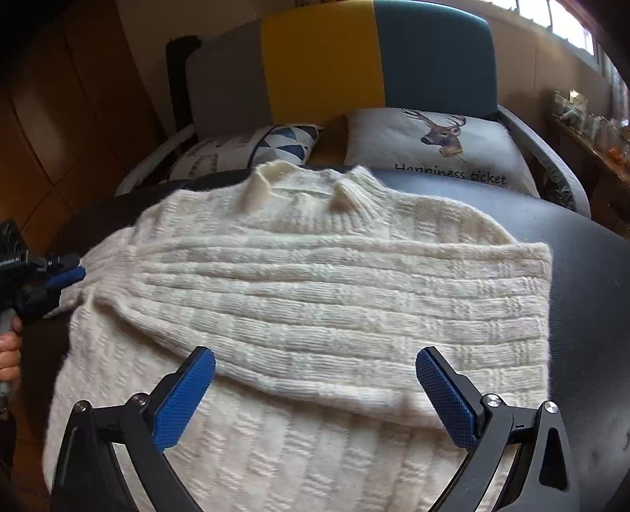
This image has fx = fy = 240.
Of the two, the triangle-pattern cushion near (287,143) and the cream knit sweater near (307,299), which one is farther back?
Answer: The triangle-pattern cushion
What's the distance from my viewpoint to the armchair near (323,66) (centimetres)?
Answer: 54.9 cm
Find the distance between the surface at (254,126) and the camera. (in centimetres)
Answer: 76.1 cm
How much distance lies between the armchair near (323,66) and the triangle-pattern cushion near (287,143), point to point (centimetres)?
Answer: 30.9 cm
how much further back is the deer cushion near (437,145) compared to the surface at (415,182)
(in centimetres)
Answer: 20.2 cm
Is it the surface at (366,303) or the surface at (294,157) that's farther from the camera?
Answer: The surface at (294,157)
